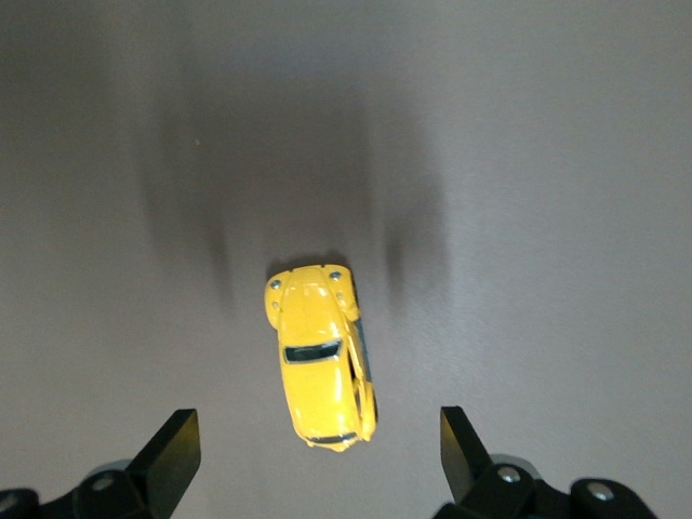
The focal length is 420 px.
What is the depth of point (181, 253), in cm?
22.6
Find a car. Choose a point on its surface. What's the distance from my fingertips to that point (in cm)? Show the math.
Where the fingertips would meet: pixel (321, 413), depth ≈ 16.4 cm
Car: pixel (310, 300), depth ≈ 19.7 cm
Forward = object depth − fingertip depth = 19.7 − 16.4 = 3.3 cm
Right of the fingertips ≈ -0.7 cm
Down from the fingertips ≈ -4.2 cm
Distance = √(forward² + right² + down²) = √(3.3² + (-0.7)² + (-4.2)²) = 5.4 cm
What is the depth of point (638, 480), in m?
0.23
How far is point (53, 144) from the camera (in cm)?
21.8
